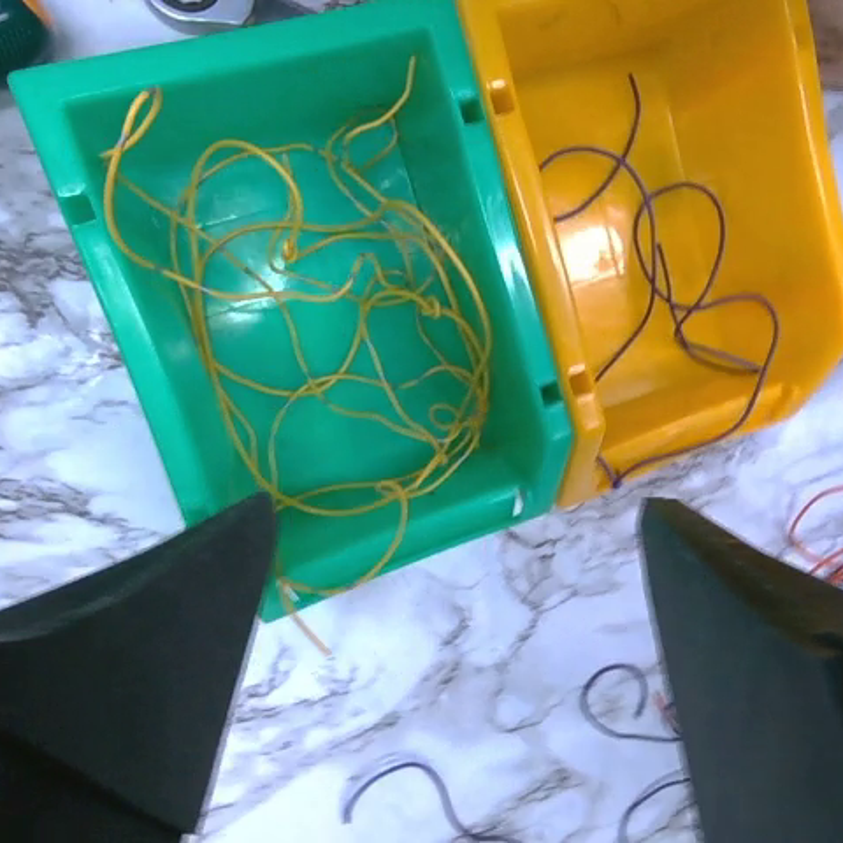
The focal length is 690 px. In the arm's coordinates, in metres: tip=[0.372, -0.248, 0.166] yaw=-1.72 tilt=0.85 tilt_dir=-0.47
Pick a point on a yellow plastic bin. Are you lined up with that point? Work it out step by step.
Yellow plastic bin: at (722, 71)
Spot straight below the gripper: (359, 451)
Gap right in the picture ≈ 0.132 m
Gap up in the picture ≈ 0.146 m
Picture right, in the arm's axes = (cos(yaw), sin(yaw)) = (cos(-1.72), sin(-1.72)) = (-0.149, -0.989)
Picture up, in the arm's axes = (-sin(yaw), cos(yaw)) = (0.989, -0.149)
Move = gap right · picture right + gap up · picture up = 0.132 · (-0.149, -0.989) + 0.146 · (0.989, -0.149) = (0.125, -0.152) m
Target = tip + move = (0.372, -0.248) + (0.125, -0.152) = (0.497, -0.400) m
Distance to move = √(0.125² + (-0.152)²) = 0.197 m
Lined up (within 0.02 m)? 0.197 ≥ 0.02, so no
